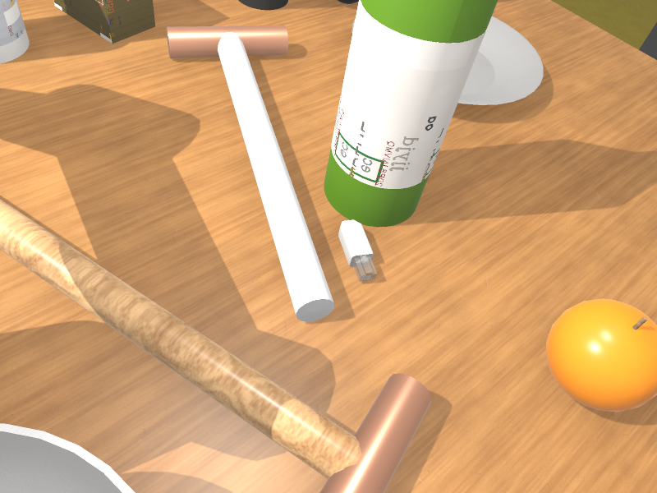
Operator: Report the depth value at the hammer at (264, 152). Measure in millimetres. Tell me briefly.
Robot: About 399 mm.
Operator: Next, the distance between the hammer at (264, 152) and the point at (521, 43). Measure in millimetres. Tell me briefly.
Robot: Estimated: 343 mm.
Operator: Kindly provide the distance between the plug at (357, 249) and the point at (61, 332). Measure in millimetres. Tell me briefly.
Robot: Roughly 190 mm.
